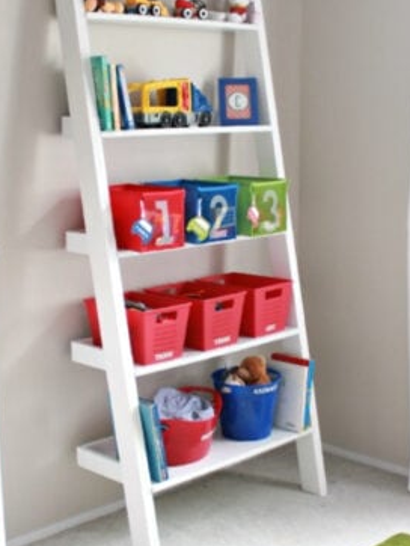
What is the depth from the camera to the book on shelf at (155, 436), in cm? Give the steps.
Edge pixels: (146, 399), (161, 482)
Actual span parallel to the image plane ≈ 25.0 cm
Span in pixels = √((161 - 146)² + (482 - 399)²) = 84 px
Focal length ≈ 1010 px
Depth = focal length · actual span / span in pixels = 1010 · 25.0 / 84 = 300.6 cm
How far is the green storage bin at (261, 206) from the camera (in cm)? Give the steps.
Edge pixels: (257, 177), (257, 236)
Actual span parallel to the image plane ≈ 19.5 cm
Span in pixels = 236 - 177 = 59 px
Depth = focal length · actual span / span in pixels = 1010 · 19.5 / 59 = 333.8 cm
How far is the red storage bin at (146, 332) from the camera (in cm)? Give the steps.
Edge pixels: (85, 314), (189, 314)
Actual span parallel to the image plane ≈ 31.7 cm
Span in pixels = 189 - 85 = 104 px
Depth = focal length · actual span / span in pixels = 1010 · 31.7 / 104 = 307.9 cm
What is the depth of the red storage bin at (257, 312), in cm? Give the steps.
Edge pixels: (200, 279), (289, 279)
Actual span parallel to the image plane ≈ 30.1 cm
Span in pixels = 289 - 200 = 89 px
Depth = focal length · actual span / span in pixels = 1010 · 30.1 / 89 = 341.6 cm
